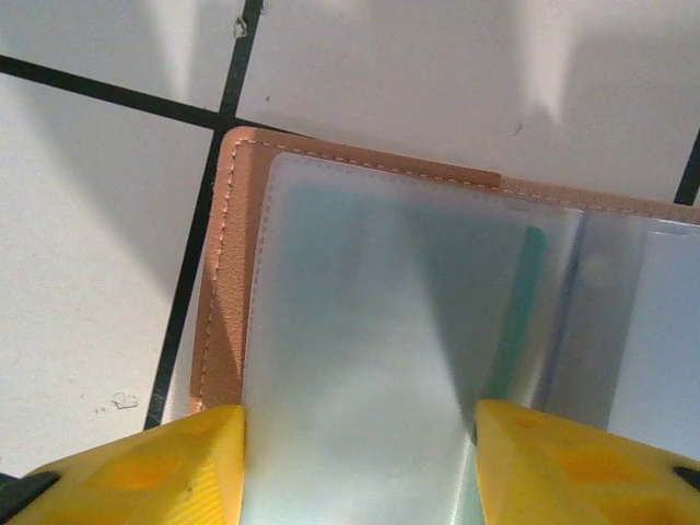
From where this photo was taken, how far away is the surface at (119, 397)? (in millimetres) About 104 mm from the camera.
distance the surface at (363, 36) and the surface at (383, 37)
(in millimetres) Approximately 4 mm.
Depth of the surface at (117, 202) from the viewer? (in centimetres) 10.0 cm or so.
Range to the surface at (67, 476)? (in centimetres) 6.3 cm from the camera.
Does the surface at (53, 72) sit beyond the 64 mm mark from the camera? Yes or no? yes
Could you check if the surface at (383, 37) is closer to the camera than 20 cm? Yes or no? yes
